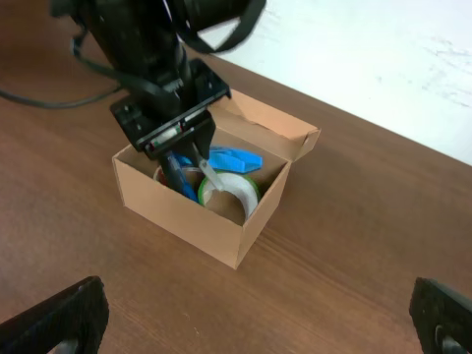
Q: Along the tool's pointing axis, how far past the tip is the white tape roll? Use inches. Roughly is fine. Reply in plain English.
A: Looking down the gripper's axis, the fingertips are behind the white tape roll by 13 inches.
